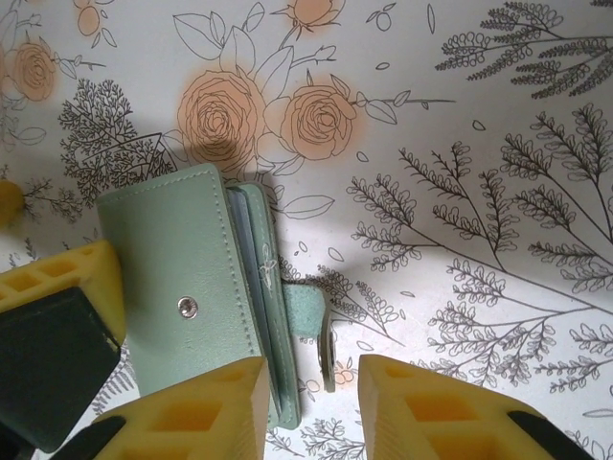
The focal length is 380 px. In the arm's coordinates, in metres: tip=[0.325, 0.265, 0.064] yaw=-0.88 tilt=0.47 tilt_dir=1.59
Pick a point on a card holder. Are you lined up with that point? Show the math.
Card holder: pixel (181, 277)
Spot straight below the gripper: (362, 304)
Error right in the image ≈ -0.066 m
Error up in the image ≈ 0.010 m
Image right, in the arm's axes = (cos(yaw), sin(yaw)) = (cos(-0.88), sin(-0.88)) = (0.637, -0.771)
Image up, in the arm's axes = (-sin(yaw), cos(yaw)) = (0.771, 0.637)
Move = error right × image right + error up × image up = -0.066 × (0.637, -0.771) + 0.010 × (0.771, 0.637) = (-0.034, 0.057) m
Target = tip + move = (0.325, 0.265) + (-0.034, 0.057) = (0.291, 0.322) m
Length of the move = √((-0.034)² + 0.057²) = 0.066 m
Lined up (within 0.02 m)? 0.066 ≥ 0.02, so no
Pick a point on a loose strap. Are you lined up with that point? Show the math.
Loose strap: pixel (316, 321)
Spot straight below the gripper: (362, 304)
Error right in the image ≈ -0.018 m
Error up in the image ≈ -0.009 m
Image right, in the arm's axes = (cos(yaw), sin(yaw)) = (cos(-0.88), sin(-0.88)) = (0.637, -0.771)
Image up, in the arm's axes = (-sin(yaw), cos(yaw)) = (0.771, 0.637)
Move = error right × image right + error up × image up = -0.018 × (0.637, -0.771) + (-0.009) × (0.771, 0.637) = (-0.018, 0.008) m
Target = tip + move = (0.325, 0.265) + (-0.018, 0.008) = (0.307, 0.273) m
Length of the move = √((-0.018)² + 0.008²) = 0.01970 m
Lined up (within 0.02 m)? 0.01970 < 0.02, so yes
